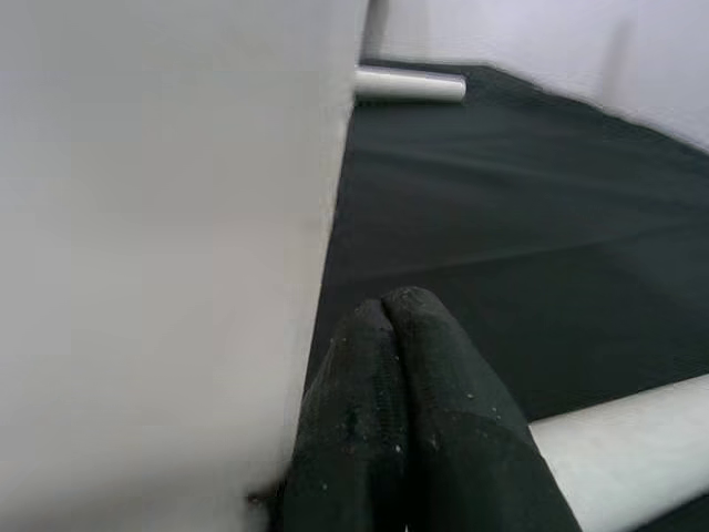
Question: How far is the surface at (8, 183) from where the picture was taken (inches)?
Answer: 2.9 in.

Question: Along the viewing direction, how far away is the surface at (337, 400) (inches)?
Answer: 2.4 in or so.

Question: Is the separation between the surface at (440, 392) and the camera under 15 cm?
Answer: Yes

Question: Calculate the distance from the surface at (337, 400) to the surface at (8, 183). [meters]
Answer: Looks like 0.064 m.

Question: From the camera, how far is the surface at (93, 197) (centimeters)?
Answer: Maybe 7.5 cm.

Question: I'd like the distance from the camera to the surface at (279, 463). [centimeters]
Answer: The surface at (279, 463) sits about 6.2 cm away.

